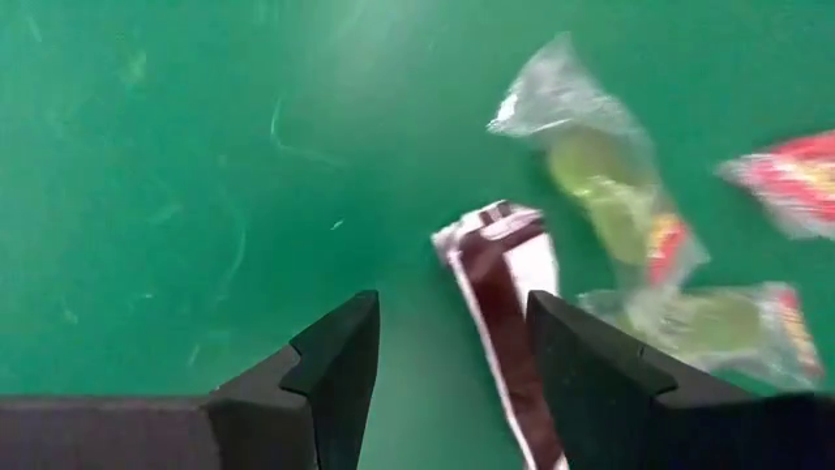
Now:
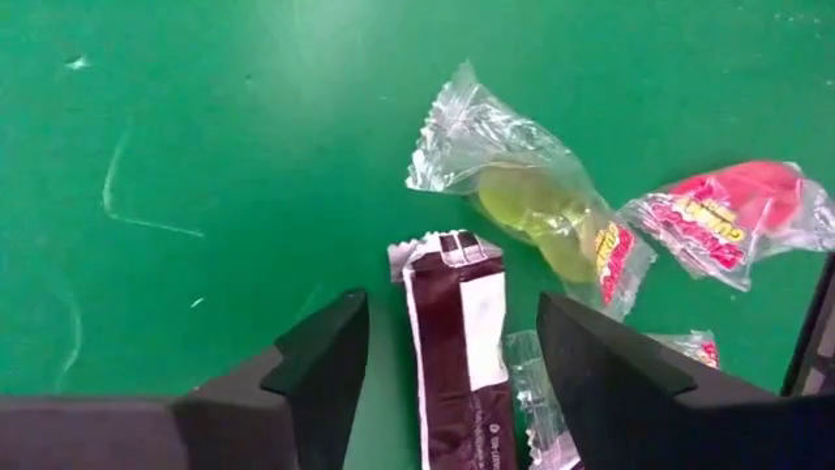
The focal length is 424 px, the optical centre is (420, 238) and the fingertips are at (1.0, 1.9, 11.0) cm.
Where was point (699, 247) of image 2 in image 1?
[802, 203]
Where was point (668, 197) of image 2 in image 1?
[769, 157]
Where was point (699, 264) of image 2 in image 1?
[800, 219]
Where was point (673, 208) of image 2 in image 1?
[775, 167]
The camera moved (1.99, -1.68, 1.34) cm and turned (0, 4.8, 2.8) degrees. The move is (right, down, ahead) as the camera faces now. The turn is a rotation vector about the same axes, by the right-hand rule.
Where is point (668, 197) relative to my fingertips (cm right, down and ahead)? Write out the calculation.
In image 1: (769, 157)
Lens distortion: small
With the camera's turn undone = (769, 157) rotated by (0, -4.8, -2.8) degrees = (709, 147)
Shift in y = 147 - 197 = -50 px
Pixels from centre = 147 - 238 = -91 px
Depth = (focal length * move down - pixels from centre * move ahead) / shift = (424 * (-1.68) - (-91) * 1.34) / (-50) = (-712.32 - (-121.94)) / (-50) = -590.38 / (-50) = 11.8 cm
Right of the camera = (x - centre x) * depth / focal length = (668 - 420) * 11.8 / 424 = 6.9 cm
Down from the camera = (y - centre y) * depth / focal length = (197 - 238) * 11.8 / 424 = -1.1 cm
From the fingertips = (right, down, depth) - fingertips = (6.9, -1.1, 11.8) - (1.0, 1.9, 11.0) = (5.9, -3.0, 0.8) cm
Would closing now pinch that exact spot? no
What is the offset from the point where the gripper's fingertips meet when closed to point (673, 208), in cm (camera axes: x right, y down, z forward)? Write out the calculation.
In image 1: (775, 167)
Lens distortion: small
With the camera's turn undone = (775, 167) rotated by (0, -4.8, -2.8) degrees = (715, 156)
Shift in y = 156 - 208 = -52 px
Pixels from centre = 156 - 238 = -82 px
Depth = (focal length * move down - pixels from centre * move ahead) / shift = (424 * (-1.68) - (-82) * 1.34) / (-52) = (-712.32 - (-109.88)) / (-52) = -602.44 / (-52) = 11.6 cm
Right of the camera = (x - centre x) * depth / focal length = (673 - 420) * 11.6 / 424 = 6.9 cm
Down from the camera = (y - centre y) * depth / focal length = (208 - 238) * 11.6 / 424 = -0.8 cm
From the fingertips = (right, down, depth) - fingertips = (6.9, -0.8, 11.6) - (1.0, 1.9, 11.0) = (5.9, -2.7, 0.6) cm
Would closing now pinch that exact spot? no
